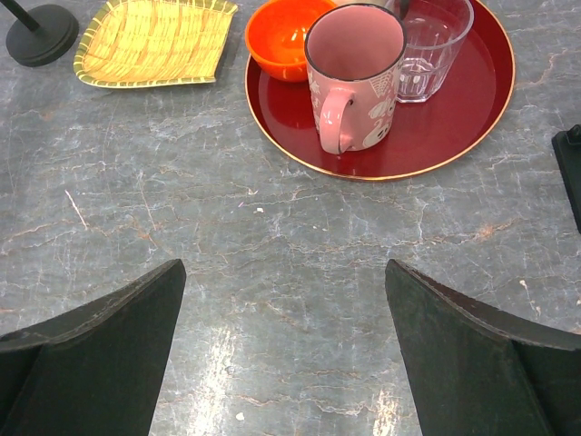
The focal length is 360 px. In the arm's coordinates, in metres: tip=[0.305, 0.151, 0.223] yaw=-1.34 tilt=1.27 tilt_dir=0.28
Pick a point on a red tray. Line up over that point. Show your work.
Red tray: at (437, 131)
Going straight down, the gripper lands at: (322, 324)
Error right in the picture: about 0.136 m
Error up in the picture: about 0.200 m
Picture right, in the arm's axes = (cos(yaw), sin(yaw)) = (cos(-1.34), sin(-1.34)) = (0.229, -0.973)
Picture up, in the arm's axes = (-sin(yaw), cos(yaw)) = (0.973, 0.229)
Move = error right * picture right + error up * picture up = 0.136 * (0.229, -0.973) + 0.200 * (0.973, 0.229) = (0.226, -0.087) m
Goal = tip + move = (0.305, 0.151) + (0.226, -0.087) = (0.531, 0.064) m
Distance to move = sqrt(0.226^2 + (-0.087)^2) = 0.242 m
Lined up before the move (within 0.02 m)? 0.242 >= 0.02, so no
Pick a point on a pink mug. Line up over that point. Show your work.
Pink mug: at (356, 43)
Going straight down, the gripper lands at: (322, 324)
Error right in the picture: about 0.052 m
Error up in the picture: about 0.247 m
Picture right, in the arm's axes = (cos(yaw), sin(yaw)) = (cos(-1.34), sin(-1.34)) = (0.229, -0.973)
Picture up, in the arm's axes = (-sin(yaw), cos(yaw)) = (0.973, 0.229)
Move = error right * picture right + error up * picture up = 0.052 * (0.229, -0.973) + 0.247 * (0.973, 0.229) = (0.252, 0.006) m
Goal = tip + move = (0.305, 0.151) + (0.252, 0.006) = (0.557, 0.157) m
Distance to move = sqrt(0.252^2 + 0.006^2) = 0.252 m
Lined up before the move (within 0.02 m)? 0.252 >= 0.02, so no
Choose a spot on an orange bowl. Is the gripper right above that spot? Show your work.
Orange bowl: at (277, 29)
Going straight down, the gripper lands at: (322, 324)
Error right in the picture: about -0.034 m
Error up in the picture: about 0.338 m
Picture right, in the arm's axes = (cos(yaw), sin(yaw)) = (cos(-1.34), sin(-1.34)) = (0.229, -0.973)
Picture up, in the arm's axes = (-sin(yaw), cos(yaw)) = (0.973, 0.229)
Move = error right * picture right + error up * picture up = -0.034 * (0.229, -0.973) + 0.338 * (0.973, 0.229) = (0.321, 0.110) m
Goal = tip + move = (0.305, 0.151) + (0.321, 0.110) = (0.626, 0.261) m
Distance to move = sqrt(0.321^2 + 0.110^2) = 0.339 m
Lined up (within 0.02 m)? 0.339 >= 0.02, so no
